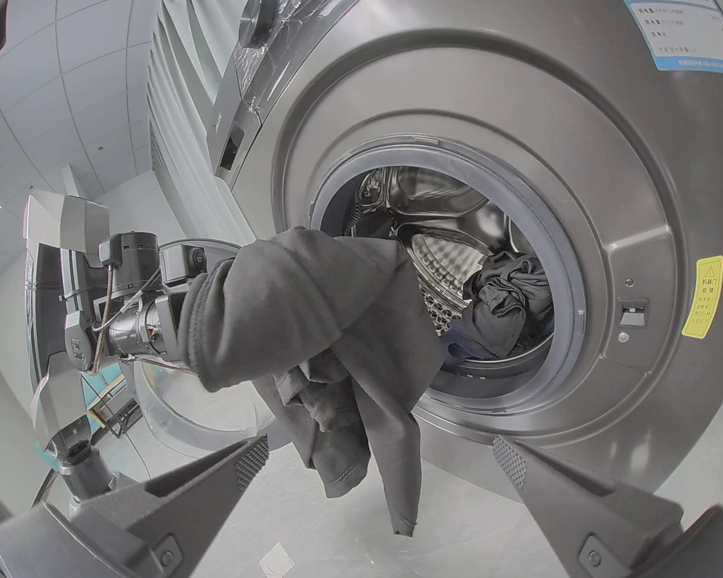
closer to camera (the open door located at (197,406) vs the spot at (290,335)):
spot at (290,335)
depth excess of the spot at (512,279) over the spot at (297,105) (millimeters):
118
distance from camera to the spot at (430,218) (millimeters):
507
